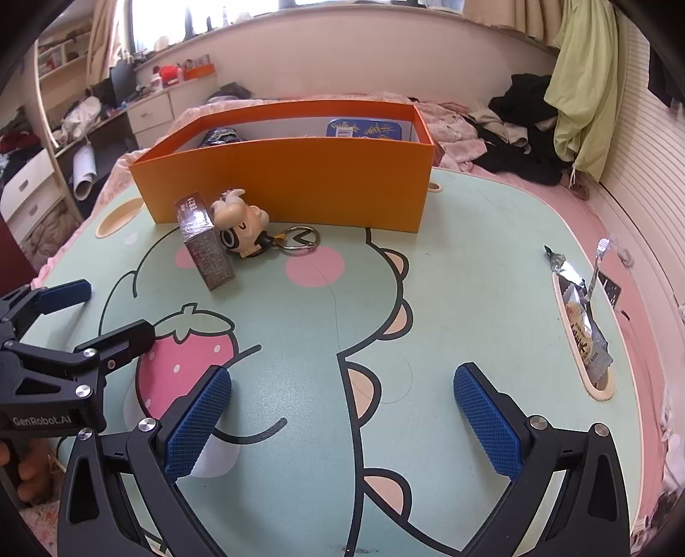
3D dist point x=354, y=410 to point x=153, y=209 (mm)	234
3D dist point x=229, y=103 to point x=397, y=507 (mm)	1104
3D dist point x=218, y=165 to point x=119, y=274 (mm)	125
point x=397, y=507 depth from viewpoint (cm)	8.0
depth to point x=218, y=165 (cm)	15.2
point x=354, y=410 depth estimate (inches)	4.3
